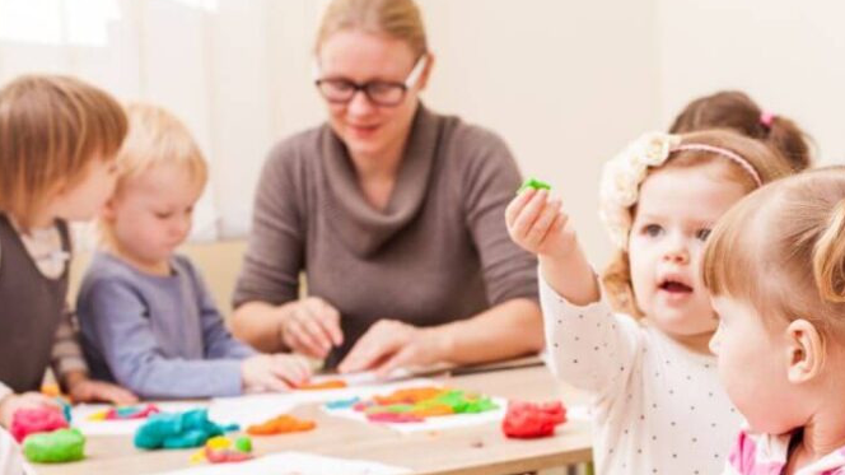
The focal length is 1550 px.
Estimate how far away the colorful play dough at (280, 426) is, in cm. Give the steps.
Endpoints: (245, 430), (315, 423)
Physical size ≈ 10.9 cm
Size in pixels = sqrt((315 - 245)^2 + (430 - 423)^2) = 70 px
Distance from the camera = focal length * physical size / size in pixels = 1550 * 10.9 / 70 = 241.4 cm
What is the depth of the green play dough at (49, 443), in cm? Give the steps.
Endpoints: (22, 452), (86, 441)
Physical size ≈ 9.1 cm
Size in pixels = sqrt((86 - 22)^2 + (452 - 441)^2) = 65 px
Distance from the camera = focal length * physical size / size in pixels = 1550 * 9.1 / 65 = 217.0 cm
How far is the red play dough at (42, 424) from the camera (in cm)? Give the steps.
Endpoints: (8, 431), (64, 413)
Physical size ≈ 8.7 cm
Size in pixels = sqrt((64 - 8)^2 + (431 - 413)^2) = 59 px
Distance from the camera = focal length * physical size / size in pixels = 1550 * 8.7 / 59 = 228.6 cm
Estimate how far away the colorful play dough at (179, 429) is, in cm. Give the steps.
Endpoints: (132, 441), (238, 427)
Physical size ≈ 15.6 cm
Size in pixels = sqrt((238 - 132)^2 + (441 - 427)^2) = 107 px
Distance from the camera = focal length * physical size / size in pixels = 1550 * 15.6 / 107 = 226.0 cm
